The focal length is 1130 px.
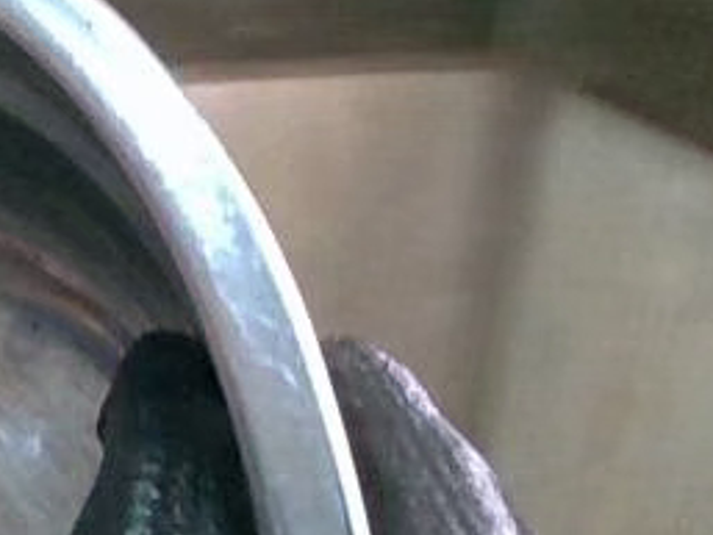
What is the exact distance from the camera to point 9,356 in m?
0.128

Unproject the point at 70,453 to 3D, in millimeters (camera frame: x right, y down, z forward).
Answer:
(-32, 21, 125)

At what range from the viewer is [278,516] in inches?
2.54

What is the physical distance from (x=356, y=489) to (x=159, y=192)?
0.022m

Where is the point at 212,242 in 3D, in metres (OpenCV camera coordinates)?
(-0.009, -0.002, 0.069)

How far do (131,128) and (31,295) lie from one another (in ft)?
0.194

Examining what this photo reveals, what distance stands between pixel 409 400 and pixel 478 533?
0.013 meters

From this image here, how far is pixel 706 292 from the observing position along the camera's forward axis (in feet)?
2.263

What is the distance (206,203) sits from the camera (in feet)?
0.231

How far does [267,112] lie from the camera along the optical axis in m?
0.743

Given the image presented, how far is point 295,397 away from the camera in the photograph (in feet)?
0.218

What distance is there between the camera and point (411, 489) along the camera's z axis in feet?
0.228

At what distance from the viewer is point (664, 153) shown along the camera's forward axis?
707 mm

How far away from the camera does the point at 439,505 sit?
2.70 inches

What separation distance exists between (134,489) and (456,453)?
0.021 m

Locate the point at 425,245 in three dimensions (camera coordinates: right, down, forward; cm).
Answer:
(4.8, -1.6, 84.0)
